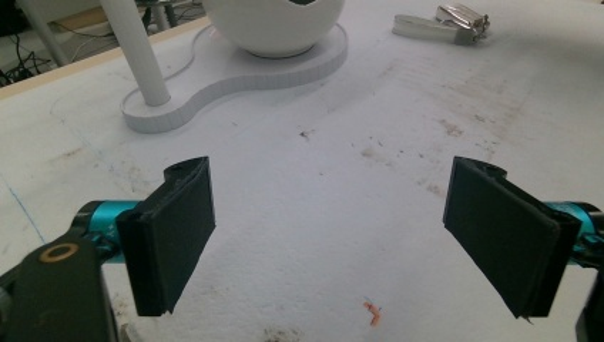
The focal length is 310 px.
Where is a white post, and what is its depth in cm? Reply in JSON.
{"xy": [133, 40], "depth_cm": 21.8}
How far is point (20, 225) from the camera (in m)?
0.187
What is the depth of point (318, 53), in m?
0.317
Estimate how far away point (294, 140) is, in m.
0.242
